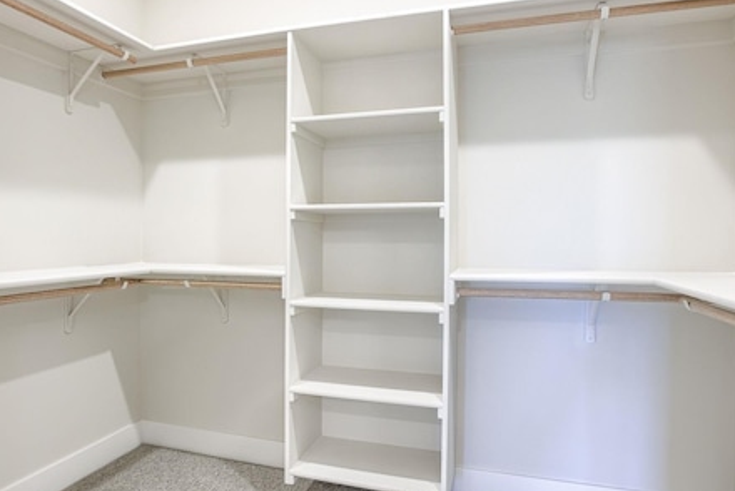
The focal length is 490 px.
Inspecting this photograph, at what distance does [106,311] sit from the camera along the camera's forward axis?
2.68m

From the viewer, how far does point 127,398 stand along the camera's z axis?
283cm

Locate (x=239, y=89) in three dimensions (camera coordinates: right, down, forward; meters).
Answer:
(-0.74, -0.89, 2.73)

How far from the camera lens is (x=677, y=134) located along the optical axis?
2252mm

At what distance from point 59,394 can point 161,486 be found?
0.70 meters

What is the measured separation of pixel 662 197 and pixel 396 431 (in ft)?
5.42

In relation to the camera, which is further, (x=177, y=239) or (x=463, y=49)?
(x=177, y=239)

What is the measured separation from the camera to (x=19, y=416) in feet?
7.04

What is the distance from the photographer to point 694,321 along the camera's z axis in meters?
2.26

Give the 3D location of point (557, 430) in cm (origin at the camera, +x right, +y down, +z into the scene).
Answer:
(88, 87, 239)

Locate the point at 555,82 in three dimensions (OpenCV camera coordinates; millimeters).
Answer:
(862, -759, 2356)

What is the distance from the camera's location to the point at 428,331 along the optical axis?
8.11ft

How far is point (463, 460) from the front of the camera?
2483 mm

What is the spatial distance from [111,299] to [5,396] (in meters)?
0.74

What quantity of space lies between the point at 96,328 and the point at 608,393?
263cm

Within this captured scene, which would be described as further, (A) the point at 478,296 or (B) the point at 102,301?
(B) the point at 102,301

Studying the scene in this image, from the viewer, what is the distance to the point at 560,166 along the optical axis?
7.75 feet

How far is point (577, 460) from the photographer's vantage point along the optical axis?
2367mm

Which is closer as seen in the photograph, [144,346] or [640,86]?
[640,86]

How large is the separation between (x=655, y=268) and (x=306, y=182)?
5.30 ft

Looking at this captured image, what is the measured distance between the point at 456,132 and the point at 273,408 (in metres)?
1.78
